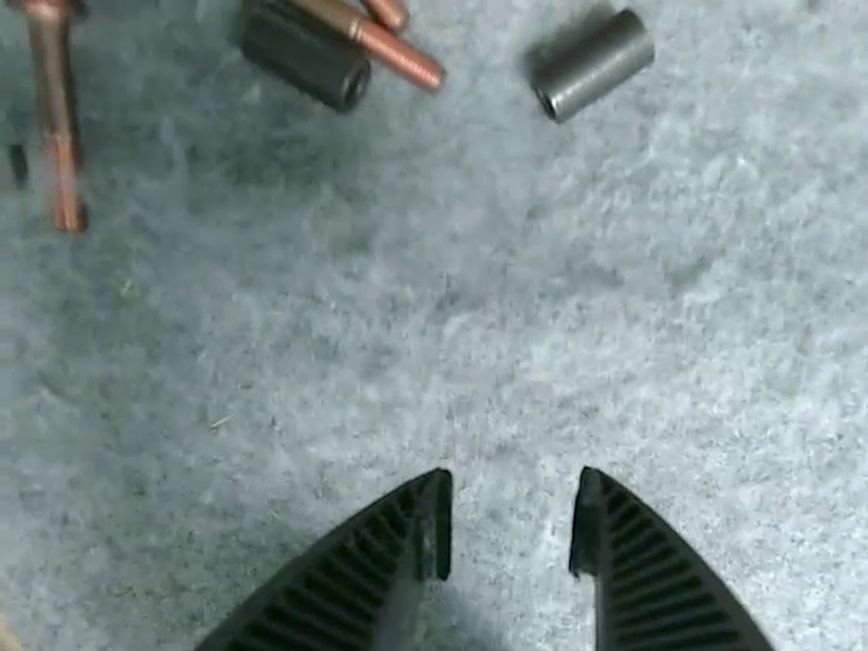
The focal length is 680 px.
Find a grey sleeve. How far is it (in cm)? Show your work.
Position in the image: (592, 64)
Edge pixels: (575, 40), (610, 89)
Apparent size = √((610 - 575)² + (89 - 40)²) = 60 px
True size ≈ 1.7 cm
Distance = focal length × true size / apparent size = 680 × 1.7 / 60 = 19.3 cm
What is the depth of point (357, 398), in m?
0.223
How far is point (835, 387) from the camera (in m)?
0.219
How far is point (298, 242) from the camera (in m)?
0.219
